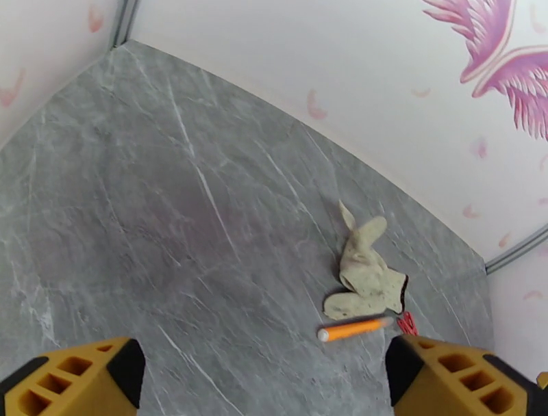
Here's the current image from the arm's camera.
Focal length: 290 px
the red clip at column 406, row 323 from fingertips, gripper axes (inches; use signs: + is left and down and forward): -8, 9, 8
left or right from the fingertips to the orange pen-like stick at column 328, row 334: right
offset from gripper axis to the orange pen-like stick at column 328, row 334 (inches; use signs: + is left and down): -3, 7
